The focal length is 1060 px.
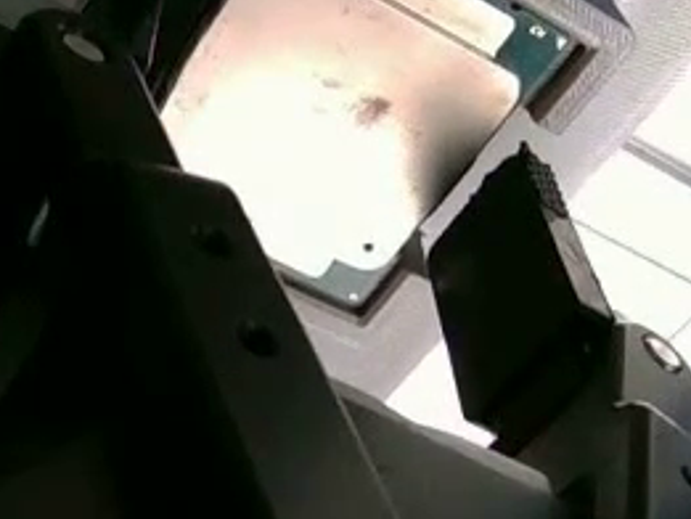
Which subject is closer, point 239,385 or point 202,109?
point 239,385

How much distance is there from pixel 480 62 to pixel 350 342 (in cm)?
6.3

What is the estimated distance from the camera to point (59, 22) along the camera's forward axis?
11.4 centimetres

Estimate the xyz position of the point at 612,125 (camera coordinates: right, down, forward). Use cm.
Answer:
(4.1, -2.0, 16.7)

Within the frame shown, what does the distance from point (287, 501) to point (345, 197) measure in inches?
3.39

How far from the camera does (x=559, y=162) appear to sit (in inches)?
6.72

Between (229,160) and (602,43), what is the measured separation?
53mm

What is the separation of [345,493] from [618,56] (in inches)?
3.60

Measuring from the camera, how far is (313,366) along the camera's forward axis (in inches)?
3.33

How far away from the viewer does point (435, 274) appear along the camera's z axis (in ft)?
0.52

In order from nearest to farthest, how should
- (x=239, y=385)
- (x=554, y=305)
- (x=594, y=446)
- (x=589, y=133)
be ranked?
(x=239, y=385)
(x=594, y=446)
(x=554, y=305)
(x=589, y=133)

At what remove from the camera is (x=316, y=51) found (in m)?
0.14

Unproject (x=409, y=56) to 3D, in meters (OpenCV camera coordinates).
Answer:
(0.008, -0.027, 0.141)

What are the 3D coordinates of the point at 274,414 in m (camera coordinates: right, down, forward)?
(-0.005, 0.011, 0.078)

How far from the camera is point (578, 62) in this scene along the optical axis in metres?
0.15

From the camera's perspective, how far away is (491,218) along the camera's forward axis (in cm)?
15.1

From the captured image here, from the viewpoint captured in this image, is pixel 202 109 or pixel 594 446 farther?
pixel 202 109

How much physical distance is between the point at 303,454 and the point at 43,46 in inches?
2.25

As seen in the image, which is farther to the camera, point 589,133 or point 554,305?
point 589,133

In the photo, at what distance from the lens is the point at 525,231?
14.4 cm

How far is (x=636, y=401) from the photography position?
11.5cm

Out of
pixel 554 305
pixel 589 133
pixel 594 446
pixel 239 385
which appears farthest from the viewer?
pixel 589 133
